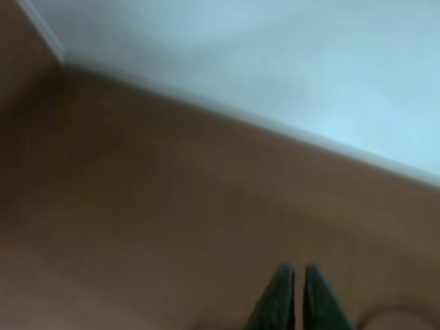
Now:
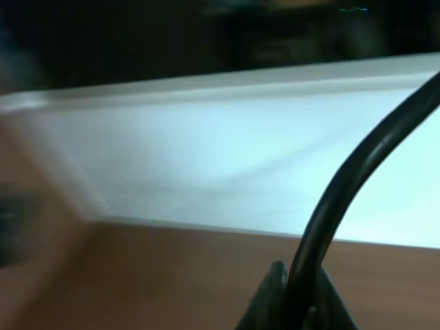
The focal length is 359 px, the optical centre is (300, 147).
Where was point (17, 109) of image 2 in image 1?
out of view
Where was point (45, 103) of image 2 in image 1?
out of view
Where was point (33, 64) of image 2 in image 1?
out of view
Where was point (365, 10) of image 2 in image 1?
out of view
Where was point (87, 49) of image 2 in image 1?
out of view
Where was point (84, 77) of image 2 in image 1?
out of view
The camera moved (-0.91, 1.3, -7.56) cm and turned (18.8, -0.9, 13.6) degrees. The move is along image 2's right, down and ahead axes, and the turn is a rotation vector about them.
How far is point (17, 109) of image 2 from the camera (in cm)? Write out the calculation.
Same point in image 1: out of view, so can't triangulate
Depth ≈ 81.6 cm
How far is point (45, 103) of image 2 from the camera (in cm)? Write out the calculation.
Same point in image 1: out of view, so can't triangulate
Depth ≈ 77.8 cm
